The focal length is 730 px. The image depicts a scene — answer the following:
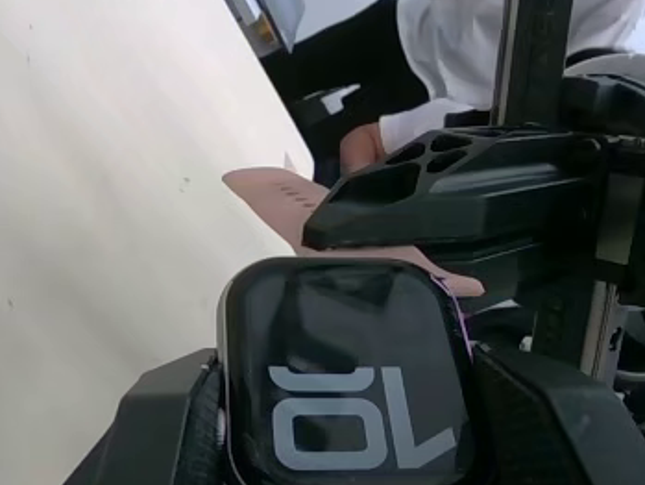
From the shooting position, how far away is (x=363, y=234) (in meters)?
0.118

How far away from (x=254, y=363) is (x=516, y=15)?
0.334ft

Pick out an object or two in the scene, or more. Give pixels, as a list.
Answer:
- white shirt (464, 28)

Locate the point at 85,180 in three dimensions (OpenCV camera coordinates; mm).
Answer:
(-93, -24, 285)

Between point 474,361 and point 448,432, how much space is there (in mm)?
12

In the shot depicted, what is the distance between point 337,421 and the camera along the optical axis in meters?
0.091

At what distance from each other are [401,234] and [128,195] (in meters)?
0.217

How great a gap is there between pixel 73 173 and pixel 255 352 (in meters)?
0.204

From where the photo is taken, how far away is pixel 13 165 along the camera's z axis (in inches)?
9.68

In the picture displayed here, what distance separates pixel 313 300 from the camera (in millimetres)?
106

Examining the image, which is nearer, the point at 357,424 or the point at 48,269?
the point at 357,424

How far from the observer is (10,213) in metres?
0.231

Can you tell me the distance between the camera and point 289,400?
0.093 meters

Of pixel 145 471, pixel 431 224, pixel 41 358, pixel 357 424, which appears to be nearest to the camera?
pixel 145 471

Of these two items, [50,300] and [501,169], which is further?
[50,300]

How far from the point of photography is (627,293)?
152mm

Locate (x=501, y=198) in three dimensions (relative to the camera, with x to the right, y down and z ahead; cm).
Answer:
(3.1, -0.7, 13.0)

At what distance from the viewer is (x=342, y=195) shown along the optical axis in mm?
124
